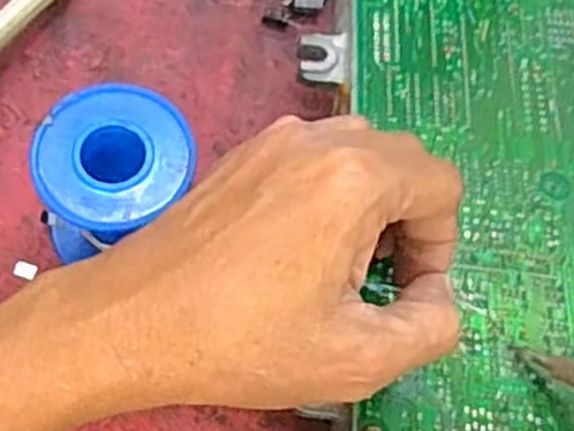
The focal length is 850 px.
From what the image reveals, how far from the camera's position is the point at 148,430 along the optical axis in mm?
298

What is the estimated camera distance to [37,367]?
0.229 meters

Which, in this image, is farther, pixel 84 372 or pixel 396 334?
pixel 396 334

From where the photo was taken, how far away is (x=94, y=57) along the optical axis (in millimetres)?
360

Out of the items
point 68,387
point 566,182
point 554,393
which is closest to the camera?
point 68,387

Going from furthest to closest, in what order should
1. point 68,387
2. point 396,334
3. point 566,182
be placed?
point 566,182
point 396,334
point 68,387

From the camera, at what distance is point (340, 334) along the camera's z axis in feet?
0.804

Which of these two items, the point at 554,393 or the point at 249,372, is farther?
the point at 554,393

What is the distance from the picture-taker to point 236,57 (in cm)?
37.9

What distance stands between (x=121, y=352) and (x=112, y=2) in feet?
0.637

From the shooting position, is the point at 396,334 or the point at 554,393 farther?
the point at 554,393

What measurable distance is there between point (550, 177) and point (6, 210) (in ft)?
0.695

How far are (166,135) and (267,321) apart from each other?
8.0cm

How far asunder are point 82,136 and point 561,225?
183 mm

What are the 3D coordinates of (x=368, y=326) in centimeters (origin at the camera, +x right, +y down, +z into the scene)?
(2.3, 3.2, 25.1)

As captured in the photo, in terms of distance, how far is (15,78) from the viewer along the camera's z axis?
35.3 cm

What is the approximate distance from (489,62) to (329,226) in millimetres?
164

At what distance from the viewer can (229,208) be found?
0.828ft

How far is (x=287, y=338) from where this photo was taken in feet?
0.787

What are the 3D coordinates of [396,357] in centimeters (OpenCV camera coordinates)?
(3.1, 4.1, 25.4)

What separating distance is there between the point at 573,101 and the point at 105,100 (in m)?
0.196

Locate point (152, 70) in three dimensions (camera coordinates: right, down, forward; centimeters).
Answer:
(-5.7, -6.1, 35.9)

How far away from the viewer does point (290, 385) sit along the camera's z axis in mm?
244
